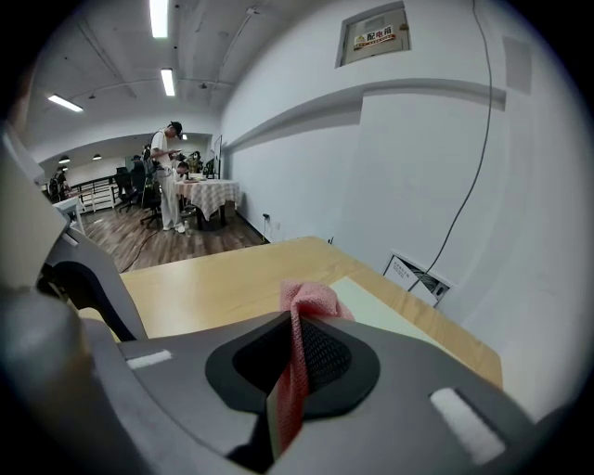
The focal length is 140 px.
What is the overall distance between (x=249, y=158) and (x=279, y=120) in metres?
1.059

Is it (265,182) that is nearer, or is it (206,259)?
(206,259)

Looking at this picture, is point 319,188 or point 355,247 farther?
point 319,188

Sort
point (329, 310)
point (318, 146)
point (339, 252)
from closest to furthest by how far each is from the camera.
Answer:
point (329, 310), point (339, 252), point (318, 146)

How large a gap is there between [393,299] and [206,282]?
0.360 metres

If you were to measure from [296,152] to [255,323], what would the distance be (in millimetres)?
1366

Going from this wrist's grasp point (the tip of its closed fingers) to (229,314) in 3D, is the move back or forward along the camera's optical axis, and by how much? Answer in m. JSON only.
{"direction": "forward", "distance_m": 0.071}

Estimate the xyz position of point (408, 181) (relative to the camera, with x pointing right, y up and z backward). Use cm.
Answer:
(47.1, 24.9, -46.7)

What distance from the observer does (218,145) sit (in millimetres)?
2891

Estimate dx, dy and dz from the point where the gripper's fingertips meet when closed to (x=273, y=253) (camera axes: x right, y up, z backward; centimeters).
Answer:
(-4.9, 2.1, -23.2)

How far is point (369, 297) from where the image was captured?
15.8cm

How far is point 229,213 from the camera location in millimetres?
2770

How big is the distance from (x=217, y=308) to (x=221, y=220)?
2.494m

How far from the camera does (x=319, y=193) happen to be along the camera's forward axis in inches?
40.12

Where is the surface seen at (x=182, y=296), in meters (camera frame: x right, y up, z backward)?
(-0.184, -0.090, -0.182)

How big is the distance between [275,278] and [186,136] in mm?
5601

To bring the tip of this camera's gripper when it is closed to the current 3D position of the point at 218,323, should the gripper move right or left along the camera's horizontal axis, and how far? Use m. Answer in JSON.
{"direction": "left", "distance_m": 0.098}

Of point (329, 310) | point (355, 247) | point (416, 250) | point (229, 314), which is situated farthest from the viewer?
point (355, 247)

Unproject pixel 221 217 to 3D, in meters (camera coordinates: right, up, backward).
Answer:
(-1.313, 0.411, -2.282)

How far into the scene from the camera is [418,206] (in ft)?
1.499

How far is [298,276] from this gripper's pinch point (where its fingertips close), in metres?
0.170

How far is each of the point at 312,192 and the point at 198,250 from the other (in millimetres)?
1547

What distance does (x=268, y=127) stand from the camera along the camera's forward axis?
1392 millimetres

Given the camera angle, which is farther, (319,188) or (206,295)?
(319,188)

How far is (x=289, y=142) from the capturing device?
1200 millimetres

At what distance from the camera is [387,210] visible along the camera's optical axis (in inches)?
22.42

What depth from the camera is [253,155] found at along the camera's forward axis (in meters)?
1.855
